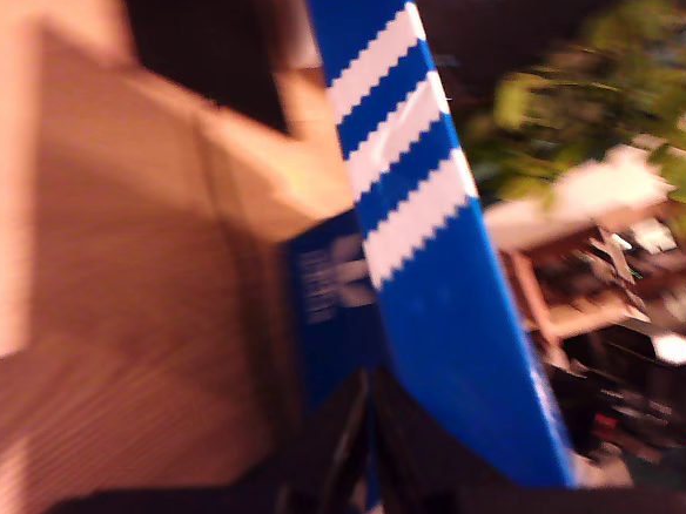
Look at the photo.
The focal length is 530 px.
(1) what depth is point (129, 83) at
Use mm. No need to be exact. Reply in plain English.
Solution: Around 328 mm.
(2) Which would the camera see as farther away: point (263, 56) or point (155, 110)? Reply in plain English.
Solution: Point (263, 56), it's more distant.
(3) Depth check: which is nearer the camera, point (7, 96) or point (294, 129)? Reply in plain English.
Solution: Closer: point (7, 96)
